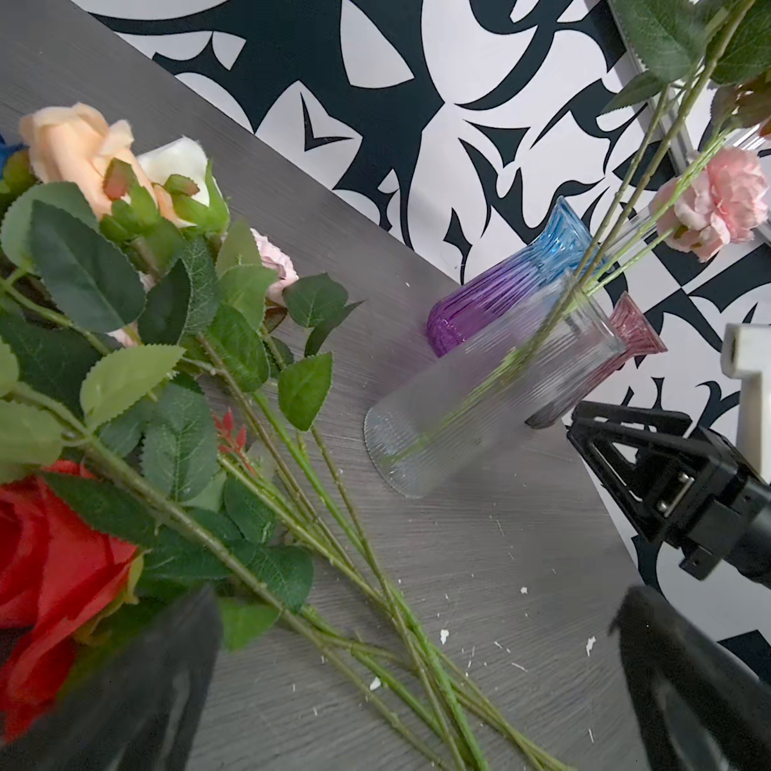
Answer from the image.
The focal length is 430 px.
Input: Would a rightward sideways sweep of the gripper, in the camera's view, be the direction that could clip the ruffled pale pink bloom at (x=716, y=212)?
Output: yes
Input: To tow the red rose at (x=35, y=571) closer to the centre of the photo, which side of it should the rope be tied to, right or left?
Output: right
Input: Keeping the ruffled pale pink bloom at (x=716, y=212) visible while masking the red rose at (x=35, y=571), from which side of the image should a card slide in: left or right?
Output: left
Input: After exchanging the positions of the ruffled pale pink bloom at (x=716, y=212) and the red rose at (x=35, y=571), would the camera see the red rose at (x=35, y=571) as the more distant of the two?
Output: yes
